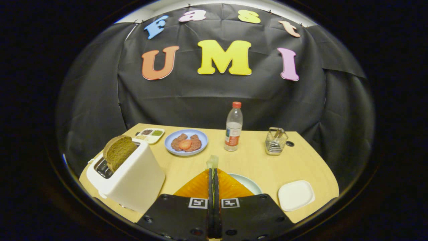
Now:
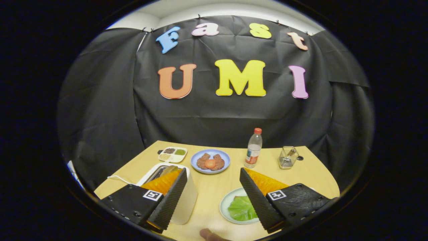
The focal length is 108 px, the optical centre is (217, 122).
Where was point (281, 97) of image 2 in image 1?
[269, 77]
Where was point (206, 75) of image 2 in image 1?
[189, 55]
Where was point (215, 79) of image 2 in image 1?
[197, 58]
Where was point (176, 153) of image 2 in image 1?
[152, 134]
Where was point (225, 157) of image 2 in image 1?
[202, 137]
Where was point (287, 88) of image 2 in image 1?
[275, 68]
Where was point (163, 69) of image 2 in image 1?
[147, 53]
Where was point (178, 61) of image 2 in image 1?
[162, 44]
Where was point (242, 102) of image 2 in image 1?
[225, 81]
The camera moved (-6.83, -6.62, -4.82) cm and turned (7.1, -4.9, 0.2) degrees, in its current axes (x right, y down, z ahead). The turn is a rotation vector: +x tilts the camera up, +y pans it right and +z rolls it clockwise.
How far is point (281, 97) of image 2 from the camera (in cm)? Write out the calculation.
Same point in image 1: (269, 77)
Lens distortion: too large to triangulate
Depth by eye ~ 67.7 cm
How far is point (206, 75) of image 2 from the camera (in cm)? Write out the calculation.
Same point in image 1: (189, 55)
Lens distortion: too large to triangulate
Depth by eye ~ 70.3 cm
